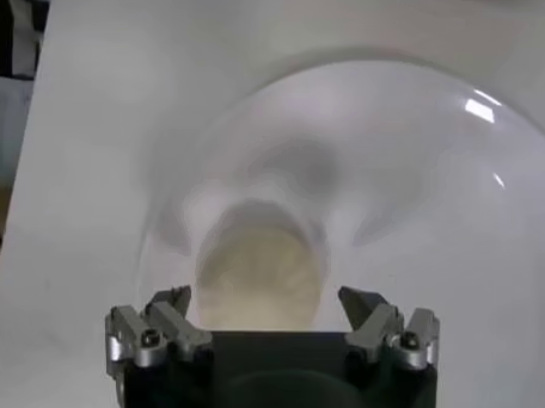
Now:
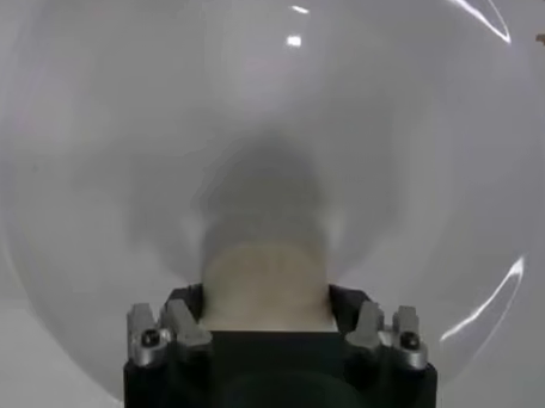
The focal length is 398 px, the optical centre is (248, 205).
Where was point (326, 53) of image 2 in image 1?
[429, 204]
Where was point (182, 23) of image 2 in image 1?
[311, 158]
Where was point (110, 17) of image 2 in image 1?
[254, 146]
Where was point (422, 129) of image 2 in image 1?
[502, 285]
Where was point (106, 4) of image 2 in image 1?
[253, 135]
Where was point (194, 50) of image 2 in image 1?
[316, 183]
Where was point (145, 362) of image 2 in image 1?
on the gripper
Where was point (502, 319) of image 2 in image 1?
out of view
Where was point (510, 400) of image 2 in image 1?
out of view
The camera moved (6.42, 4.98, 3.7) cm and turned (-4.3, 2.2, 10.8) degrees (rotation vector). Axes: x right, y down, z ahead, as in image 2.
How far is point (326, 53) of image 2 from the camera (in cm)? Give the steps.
In image 1: (429, 204)
Lens distortion: small
With the camera's turn undone = (429, 204) rotated by (4.3, -2.2, -10.8) degrees = (406, 142)
Parallax in y = 142 - 53 = 89 px
Pixels from centre = 142 - 205 = -63 px
Depth = (focal length * move down - pixels from centre * move ahead) / parallax = (398 * 4.98 - (-63) * 3.7) / 89 = (1982.04 - (-233.1)) / 89 = 2215.14 / 89 = 24.9 cm
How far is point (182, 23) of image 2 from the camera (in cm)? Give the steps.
In image 1: (311, 158)
Lens distortion: small
With the camera's turn undone = (311, 158) rotated by (4.3, -2.2, -10.8) degrees = (283, 118)
Parallax in x = 283 - 182 = 101 px
Pixels from centre = 283 - 248 = 35 px
Depth = (focal length * move right - pixels from centre * move ahead) / parallax = (398 * 6.42 - 35 * 3.7) / 101 = (2555.16 - 129.5) / 101 = 2425.66 / 101 = 24.0 cm
